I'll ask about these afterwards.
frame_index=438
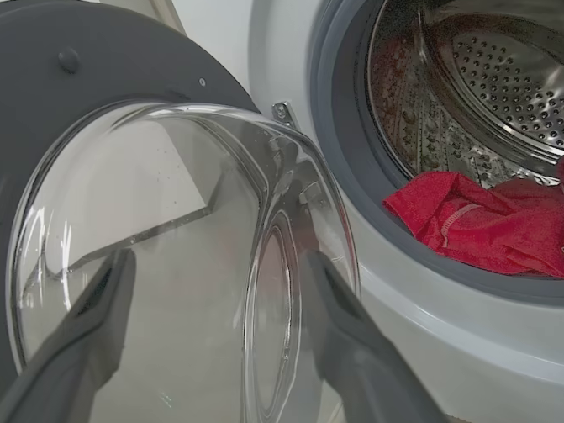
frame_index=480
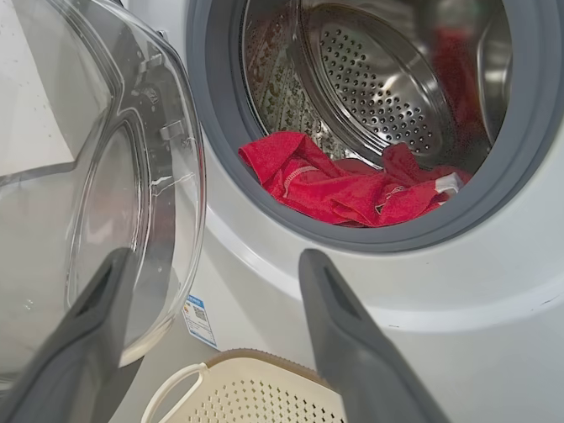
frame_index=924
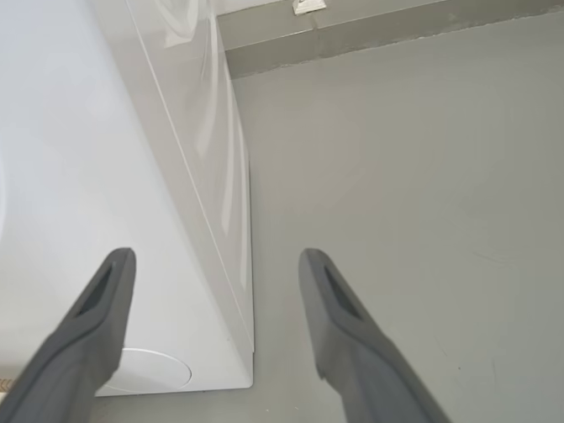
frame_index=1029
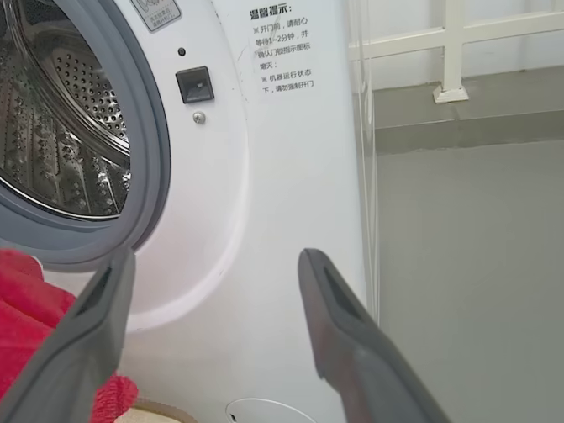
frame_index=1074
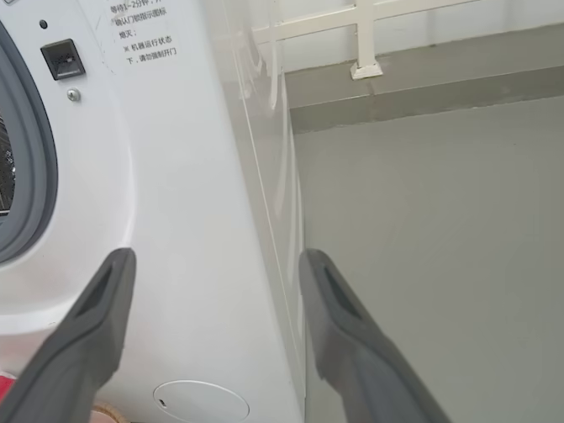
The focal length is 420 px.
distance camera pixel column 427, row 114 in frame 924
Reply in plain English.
The z-distance from the camera to pixel column 427, row 114 in frame 924 is 73.2 centimetres.
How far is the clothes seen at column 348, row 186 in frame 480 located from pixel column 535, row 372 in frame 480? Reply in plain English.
The 3D distance between the clothes seen at column 348, row 186 in frame 480 and pixel column 535, row 372 in frame 480 comes to 21.7 centimetres.
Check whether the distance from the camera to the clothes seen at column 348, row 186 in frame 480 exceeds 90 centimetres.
no
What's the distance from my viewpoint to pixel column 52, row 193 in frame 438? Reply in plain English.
The estimated depth of pixel column 52, row 193 in frame 438 from the camera is 20.1 centimetres.
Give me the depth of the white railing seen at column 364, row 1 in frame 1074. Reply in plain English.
Seen from the camera, the white railing seen at column 364, row 1 in frame 1074 lies at a depth of 90.4 centimetres.
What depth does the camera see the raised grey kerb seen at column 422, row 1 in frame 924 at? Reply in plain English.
The raised grey kerb seen at column 422, row 1 in frame 924 is at a depth of 88.3 centimetres.
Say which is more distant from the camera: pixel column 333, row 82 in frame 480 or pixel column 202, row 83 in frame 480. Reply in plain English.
Comparing pixel column 202, row 83 in frame 480 and pixel column 333, row 82 in frame 480, the more distant object is pixel column 333, row 82 in frame 480.
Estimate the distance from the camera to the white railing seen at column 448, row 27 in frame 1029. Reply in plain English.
The camera sees the white railing seen at column 448, row 27 in frame 1029 at a depth of 91.2 centimetres.
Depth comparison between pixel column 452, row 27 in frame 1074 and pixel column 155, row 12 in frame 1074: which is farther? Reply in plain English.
Of the two, pixel column 452, row 27 in frame 1074 and pixel column 155, row 12 in frame 1074, the farther is pixel column 452, row 27 in frame 1074.
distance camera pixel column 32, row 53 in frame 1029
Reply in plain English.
Pixel column 32, row 53 in frame 1029 sits 57.2 centimetres from the camera.
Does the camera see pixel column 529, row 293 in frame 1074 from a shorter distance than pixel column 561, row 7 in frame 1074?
yes
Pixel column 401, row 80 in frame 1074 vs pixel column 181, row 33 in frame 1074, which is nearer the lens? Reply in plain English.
In the comparison between pixel column 401, row 80 in frame 1074 and pixel column 181, row 33 in frame 1074, the closer to the camera is pixel column 181, row 33 in frame 1074.
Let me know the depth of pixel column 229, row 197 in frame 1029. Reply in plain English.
The distance between the lens and pixel column 229, row 197 in frame 1029 is 29.4 centimetres.
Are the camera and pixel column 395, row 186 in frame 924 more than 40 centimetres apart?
yes
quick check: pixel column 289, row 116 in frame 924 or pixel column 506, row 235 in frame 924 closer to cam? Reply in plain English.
In the comparison between pixel column 289, row 116 in frame 924 and pixel column 506, row 235 in frame 924, the closer to the camera is pixel column 506, row 235 in frame 924.
